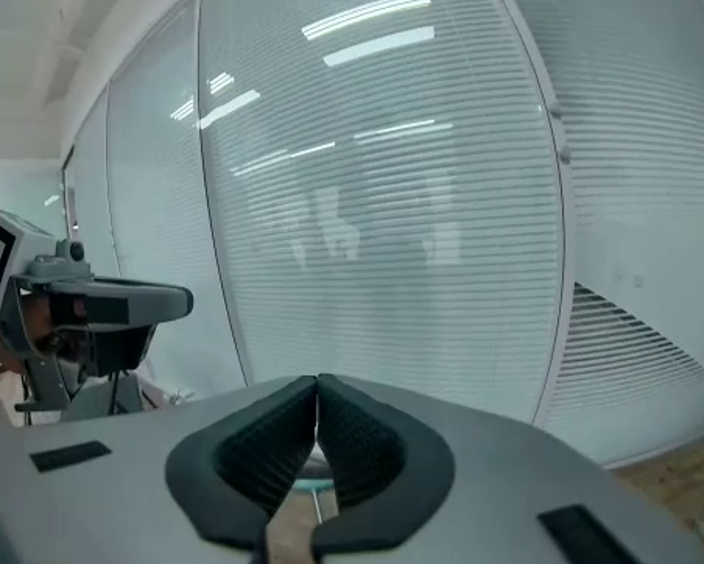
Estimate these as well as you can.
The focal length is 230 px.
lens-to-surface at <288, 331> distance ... 84 cm.
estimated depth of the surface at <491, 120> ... 46 cm.
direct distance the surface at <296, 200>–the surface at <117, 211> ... 139 cm.
